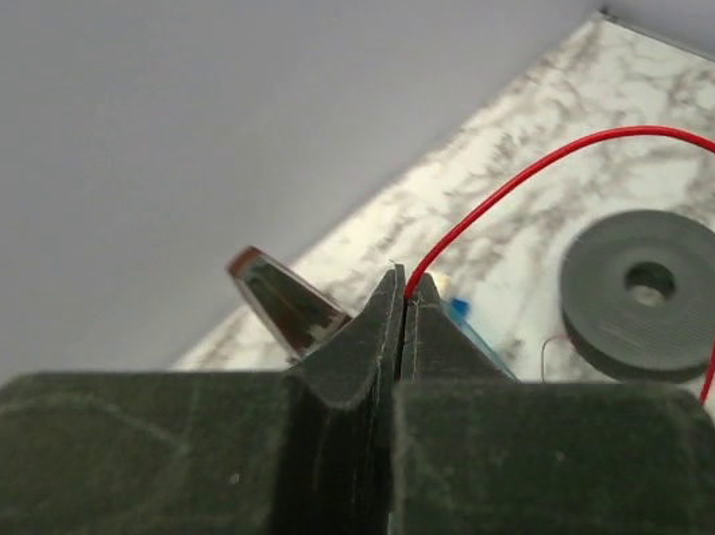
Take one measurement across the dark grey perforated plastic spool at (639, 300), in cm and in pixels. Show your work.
Real size ≈ 20.6 cm
Opposite edges: (607, 374), (678, 215)
Apparent size = √((678 − 607)² + (374 − 215)²) = 174 px
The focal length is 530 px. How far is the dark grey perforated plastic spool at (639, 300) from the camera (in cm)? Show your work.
Depth = focal length × real size / apparent size = 530 × 20.6 / 174 = 62.7 cm
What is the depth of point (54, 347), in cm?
61.5
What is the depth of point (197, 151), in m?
0.60
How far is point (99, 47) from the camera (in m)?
0.48
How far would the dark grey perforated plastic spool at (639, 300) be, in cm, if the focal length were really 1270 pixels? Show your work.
Depth = focal length × real size / apparent size = 1270 × 20.6 / 174 = 150.4 cm
